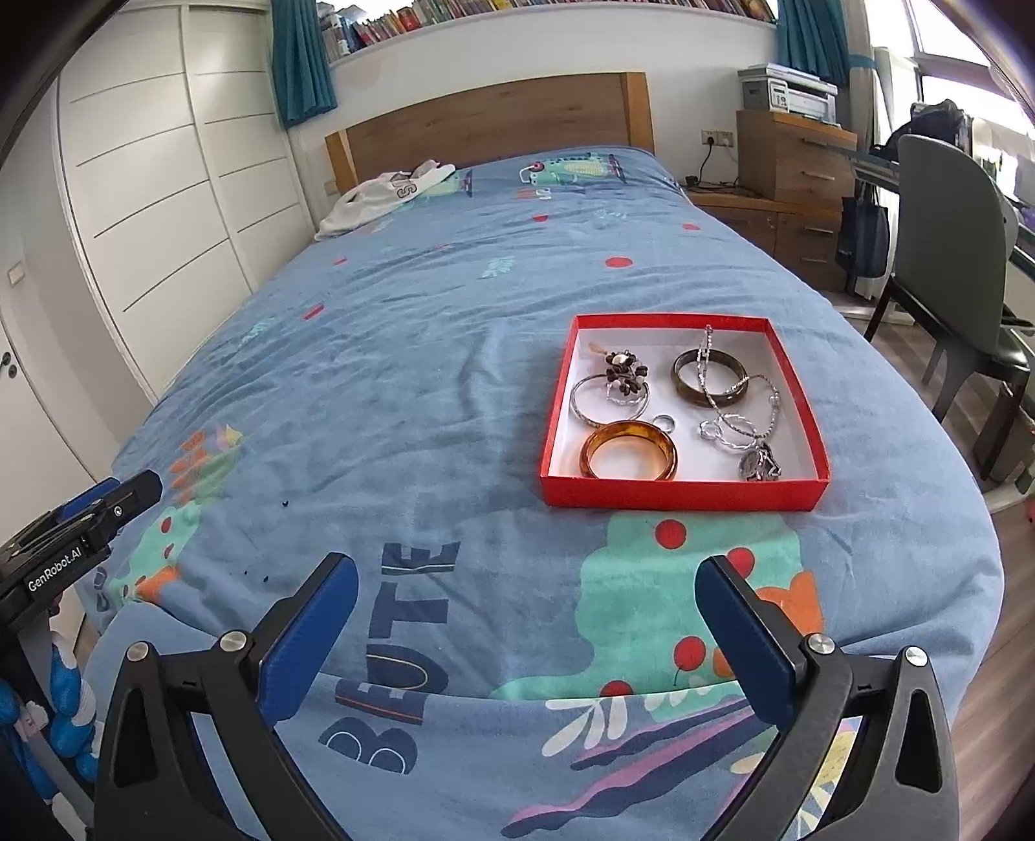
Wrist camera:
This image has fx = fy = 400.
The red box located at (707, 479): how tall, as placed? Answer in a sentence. As it sits, the red box located at (707, 479) is 0.031m tall.
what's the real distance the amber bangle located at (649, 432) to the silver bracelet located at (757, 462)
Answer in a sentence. The 3D distance between the amber bangle located at (649, 432) and the silver bracelet located at (757, 462) comes to 0.090m.
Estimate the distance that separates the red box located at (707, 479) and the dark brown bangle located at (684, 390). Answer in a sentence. The red box located at (707, 479) and the dark brown bangle located at (684, 390) sit about 0.093m from each other.
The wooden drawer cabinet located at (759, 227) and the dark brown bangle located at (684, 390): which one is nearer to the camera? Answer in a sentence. Between the dark brown bangle located at (684, 390) and the wooden drawer cabinet located at (759, 227), the nearer to the camera turns out to be the dark brown bangle.
